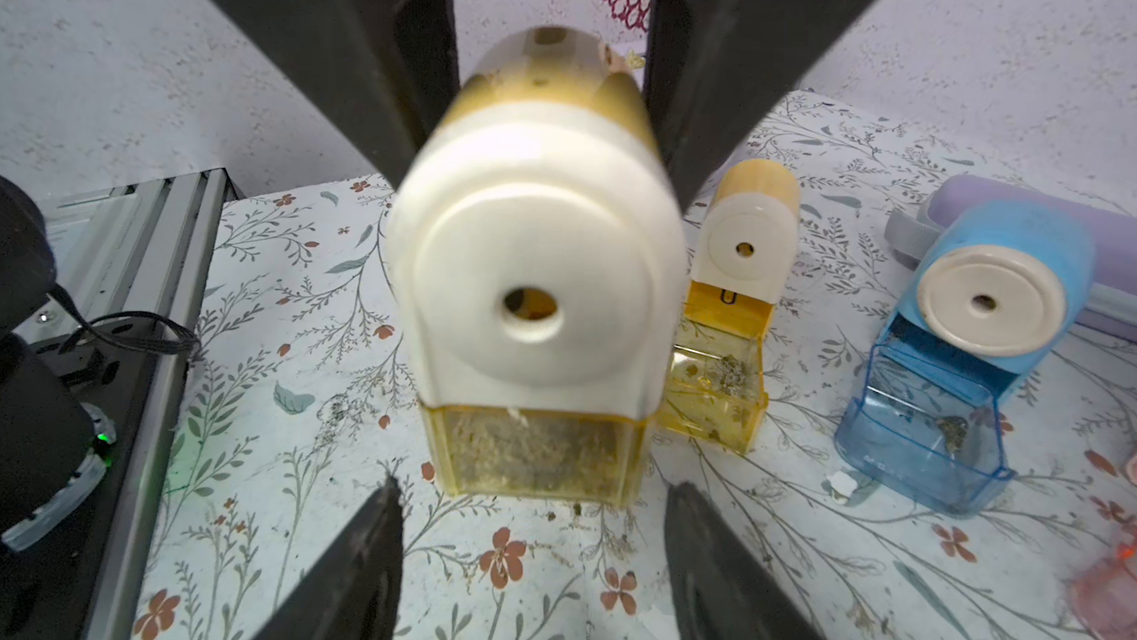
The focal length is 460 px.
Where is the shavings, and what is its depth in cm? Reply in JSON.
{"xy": [510, 442], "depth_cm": 9.1}
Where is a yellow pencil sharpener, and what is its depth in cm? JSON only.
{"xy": [536, 249], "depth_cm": 6.2}
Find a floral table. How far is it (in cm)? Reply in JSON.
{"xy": [309, 306], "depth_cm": 29.9}
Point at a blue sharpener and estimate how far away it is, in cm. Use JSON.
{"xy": [997, 285], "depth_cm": 20.3}
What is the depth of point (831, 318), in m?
0.290
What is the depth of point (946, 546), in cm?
18.8
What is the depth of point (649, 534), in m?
0.192
